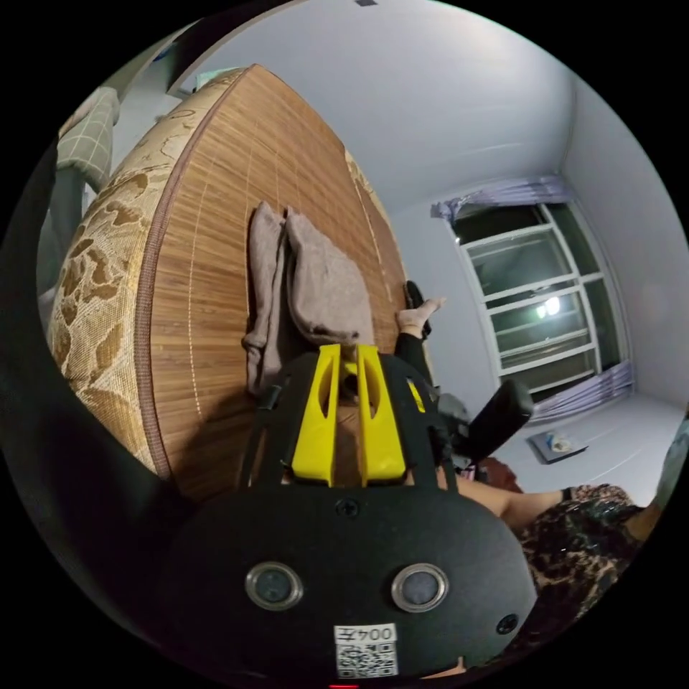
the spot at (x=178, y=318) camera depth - 14 cm
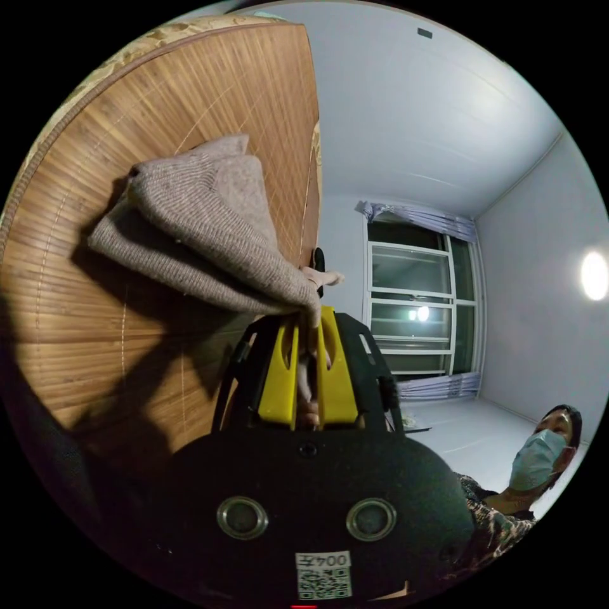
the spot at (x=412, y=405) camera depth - 223 cm
